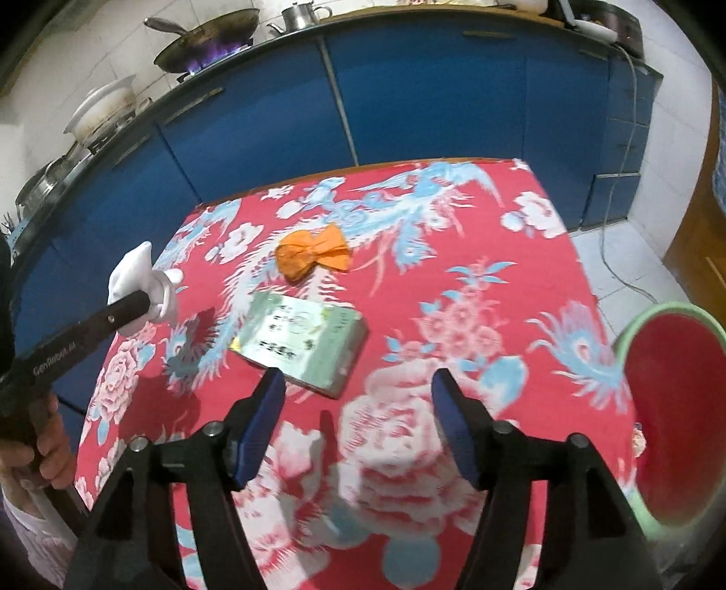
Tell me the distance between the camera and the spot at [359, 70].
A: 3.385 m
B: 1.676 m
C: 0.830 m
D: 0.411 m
D
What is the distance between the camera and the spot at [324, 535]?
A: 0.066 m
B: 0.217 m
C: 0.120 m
C
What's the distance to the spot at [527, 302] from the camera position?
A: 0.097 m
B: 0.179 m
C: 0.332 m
B
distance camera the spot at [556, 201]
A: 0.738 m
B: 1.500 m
A
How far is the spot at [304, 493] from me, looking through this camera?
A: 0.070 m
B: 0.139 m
B
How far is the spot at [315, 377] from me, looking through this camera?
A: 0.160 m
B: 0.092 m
A
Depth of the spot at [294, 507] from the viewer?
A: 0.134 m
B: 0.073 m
A
